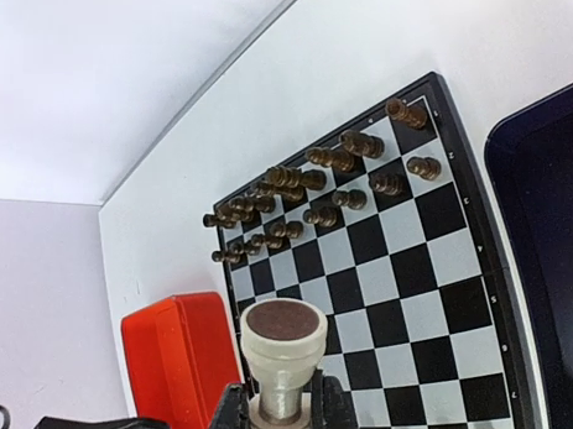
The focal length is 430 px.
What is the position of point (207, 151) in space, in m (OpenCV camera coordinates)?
(-0.096, -0.076, 0.505)

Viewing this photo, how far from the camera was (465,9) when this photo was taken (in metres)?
0.265

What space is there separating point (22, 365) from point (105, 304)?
0.208m

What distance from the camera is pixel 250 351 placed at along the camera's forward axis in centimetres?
8.4

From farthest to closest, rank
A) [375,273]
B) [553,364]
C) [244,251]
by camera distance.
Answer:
[244,251]
[375,273]
[553,364]

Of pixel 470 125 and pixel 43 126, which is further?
pixel 43 126

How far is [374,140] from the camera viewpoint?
0.970 ft

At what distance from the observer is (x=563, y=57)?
0.710ft

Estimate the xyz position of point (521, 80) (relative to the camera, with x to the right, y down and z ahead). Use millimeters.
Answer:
(154, -85, 239)

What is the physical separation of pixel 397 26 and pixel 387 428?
12.34 inches

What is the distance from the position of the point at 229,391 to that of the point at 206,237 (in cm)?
42.3

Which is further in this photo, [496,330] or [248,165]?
[248,165]

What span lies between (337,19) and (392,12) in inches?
2.43

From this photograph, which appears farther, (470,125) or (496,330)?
(470,125)

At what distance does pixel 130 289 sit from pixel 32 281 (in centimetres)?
21.0

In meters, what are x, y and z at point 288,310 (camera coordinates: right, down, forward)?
(0.001, 0.021, 0.090)

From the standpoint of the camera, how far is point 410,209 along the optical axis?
0.286 m

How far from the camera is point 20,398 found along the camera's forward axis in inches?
23.26

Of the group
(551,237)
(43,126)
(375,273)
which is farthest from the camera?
(43,126)

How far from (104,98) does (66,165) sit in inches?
7.69

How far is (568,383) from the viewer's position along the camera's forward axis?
206 mm

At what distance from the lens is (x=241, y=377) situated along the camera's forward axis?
0.444 metres

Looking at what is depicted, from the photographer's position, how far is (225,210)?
39.4 centimetres
